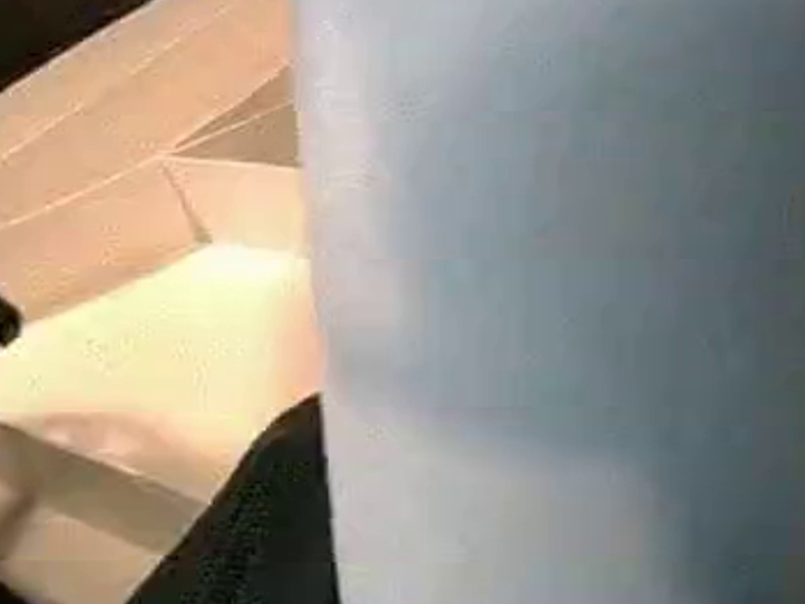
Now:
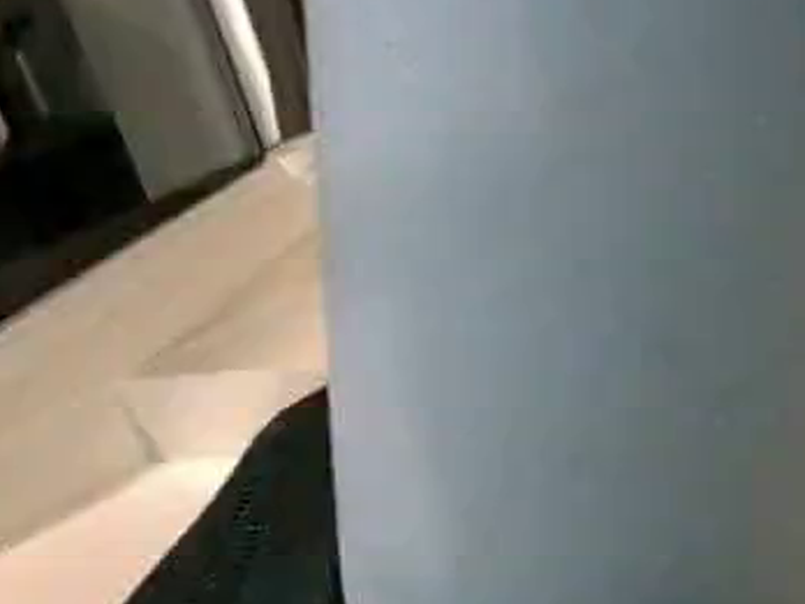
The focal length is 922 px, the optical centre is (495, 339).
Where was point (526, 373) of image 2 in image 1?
out of view
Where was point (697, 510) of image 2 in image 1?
out of view
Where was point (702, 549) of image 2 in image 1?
out of view
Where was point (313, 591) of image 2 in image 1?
on the gripper
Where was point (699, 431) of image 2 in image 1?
out of view
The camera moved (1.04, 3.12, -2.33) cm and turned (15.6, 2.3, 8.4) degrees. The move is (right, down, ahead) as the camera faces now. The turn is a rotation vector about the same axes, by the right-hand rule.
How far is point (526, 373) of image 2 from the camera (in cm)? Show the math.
Same point in image 1: out of view, so can't triangulate
Depth ≈ 5.2 cm
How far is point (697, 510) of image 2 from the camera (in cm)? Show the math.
Same point in image 1: out of view, so can't triangulate
Depth ≈ 5.4 cm
